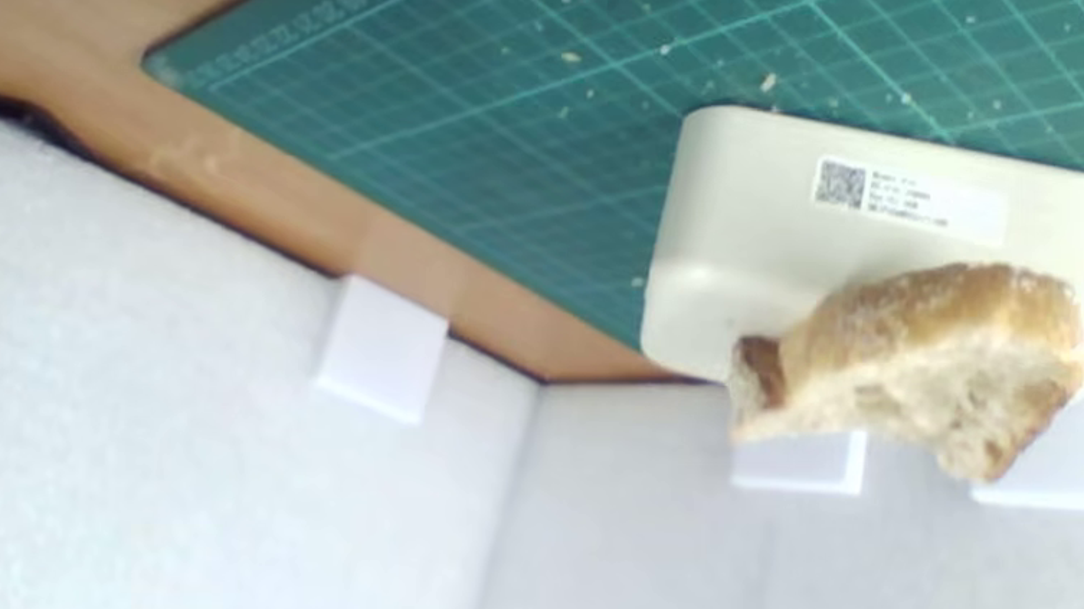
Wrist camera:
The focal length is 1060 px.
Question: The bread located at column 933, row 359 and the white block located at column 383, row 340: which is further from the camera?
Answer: white block

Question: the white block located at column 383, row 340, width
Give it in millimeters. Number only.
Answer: 71

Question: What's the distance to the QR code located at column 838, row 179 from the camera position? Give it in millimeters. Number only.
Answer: 333

